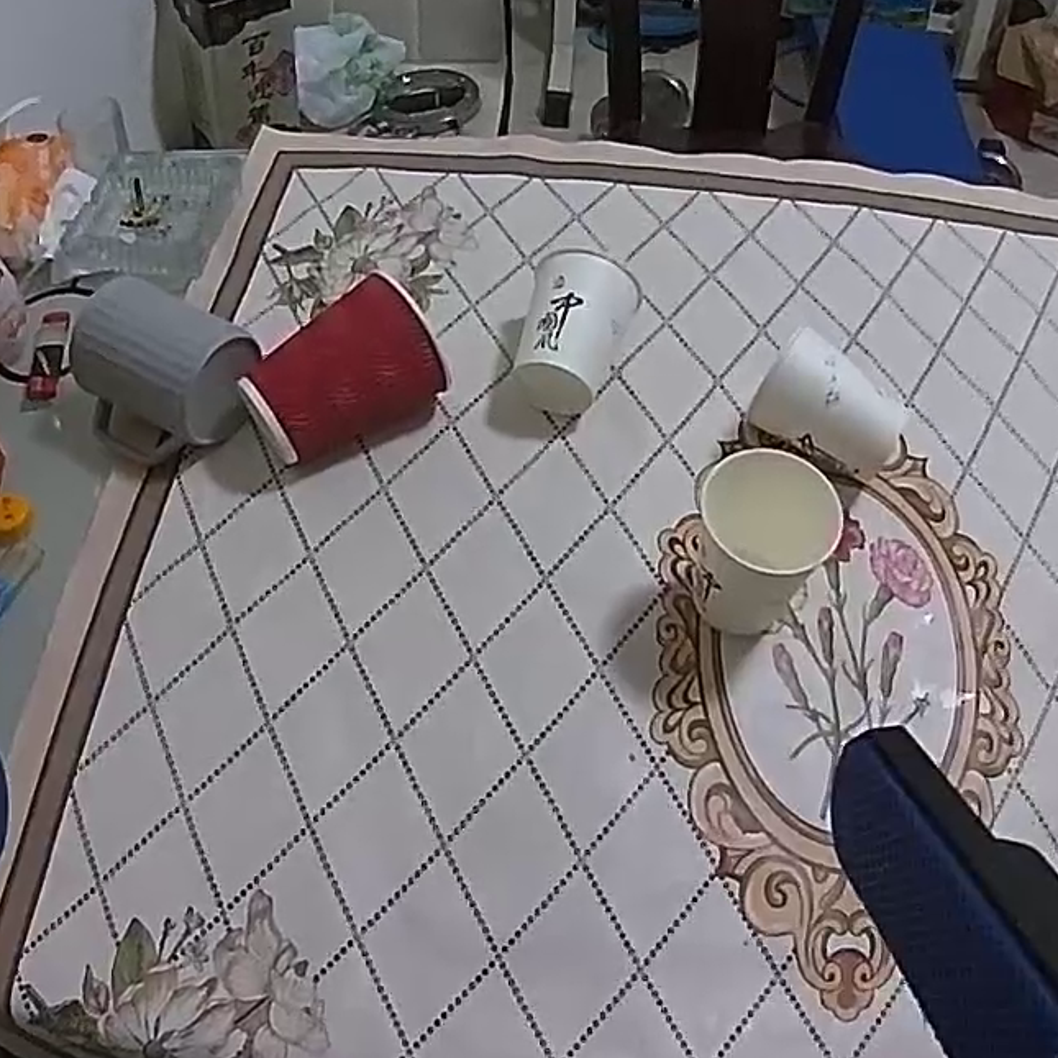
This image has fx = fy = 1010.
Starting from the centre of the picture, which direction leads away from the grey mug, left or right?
Right.
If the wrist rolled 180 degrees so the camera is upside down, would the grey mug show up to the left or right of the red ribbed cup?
Right.
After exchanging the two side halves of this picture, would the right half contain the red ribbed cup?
Yes.
